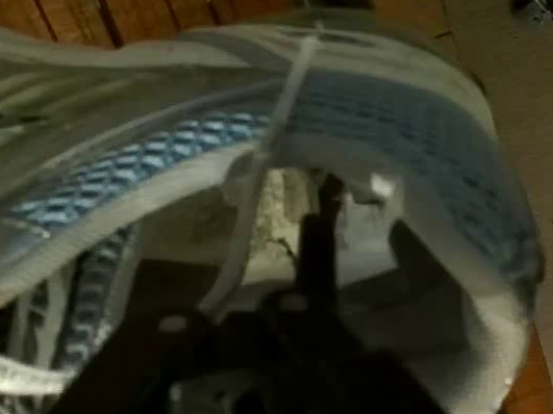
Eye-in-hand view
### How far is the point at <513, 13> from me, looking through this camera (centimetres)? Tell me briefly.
Around 126.3 cm.

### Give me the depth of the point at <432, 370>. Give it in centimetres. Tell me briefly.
The camera is 16.6 cm from the point at <432, 370>.

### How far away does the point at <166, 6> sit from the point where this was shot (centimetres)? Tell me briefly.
Estimated at 52.2 cm.

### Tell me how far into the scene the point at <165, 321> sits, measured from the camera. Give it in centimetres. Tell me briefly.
Maybe 11.7 cm.

